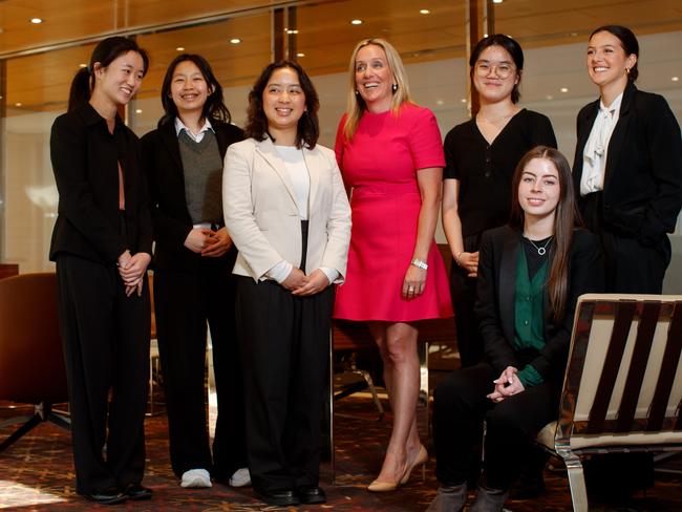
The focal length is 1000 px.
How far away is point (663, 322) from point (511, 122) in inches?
45.7

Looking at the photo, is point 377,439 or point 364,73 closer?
point 364,73

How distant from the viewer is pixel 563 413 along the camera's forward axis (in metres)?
2.83

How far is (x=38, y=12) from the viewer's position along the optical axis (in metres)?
7.72

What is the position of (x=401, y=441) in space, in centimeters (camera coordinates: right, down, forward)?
(23, 71, 381)

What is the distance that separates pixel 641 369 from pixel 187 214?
181cm

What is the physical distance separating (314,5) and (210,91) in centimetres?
327

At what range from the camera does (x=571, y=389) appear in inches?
110

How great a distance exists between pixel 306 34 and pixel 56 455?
3575 millimetres

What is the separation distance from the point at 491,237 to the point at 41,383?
2.46m

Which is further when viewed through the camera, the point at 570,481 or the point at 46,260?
the point at 46,260

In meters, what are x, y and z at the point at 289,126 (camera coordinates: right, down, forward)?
(-0.19, -0.48, 3.72)

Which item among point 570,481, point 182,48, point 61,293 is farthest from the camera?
point 182,48

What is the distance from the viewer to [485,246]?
3.35 meters

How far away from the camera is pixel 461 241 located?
3729 mm

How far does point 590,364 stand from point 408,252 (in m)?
1.14

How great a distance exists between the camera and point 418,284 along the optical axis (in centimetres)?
375

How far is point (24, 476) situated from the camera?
4.20 meters

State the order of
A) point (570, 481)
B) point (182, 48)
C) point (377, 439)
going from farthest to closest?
point (182, 48), point (377, 439), point (570, 481)

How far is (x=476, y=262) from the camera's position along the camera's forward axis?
11.8 ft

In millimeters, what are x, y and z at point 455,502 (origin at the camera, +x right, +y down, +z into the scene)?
(363, 778, 3150)

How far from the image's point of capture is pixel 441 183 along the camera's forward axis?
3.81 metres

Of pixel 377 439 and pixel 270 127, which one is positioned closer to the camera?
pixel 270 127
